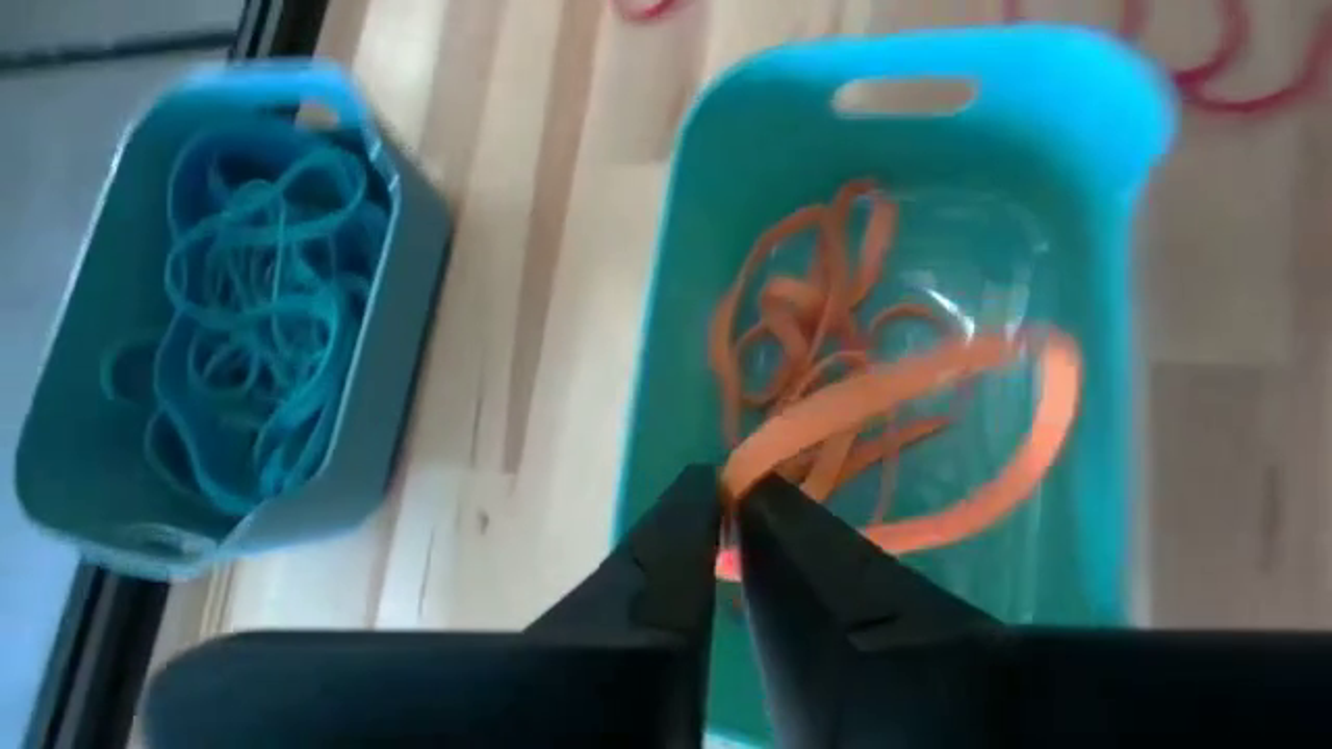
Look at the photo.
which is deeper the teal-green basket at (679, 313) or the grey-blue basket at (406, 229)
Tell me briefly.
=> the grey-blue basket
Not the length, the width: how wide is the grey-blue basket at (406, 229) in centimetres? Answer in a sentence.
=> I'd estimate 11.2 cm.
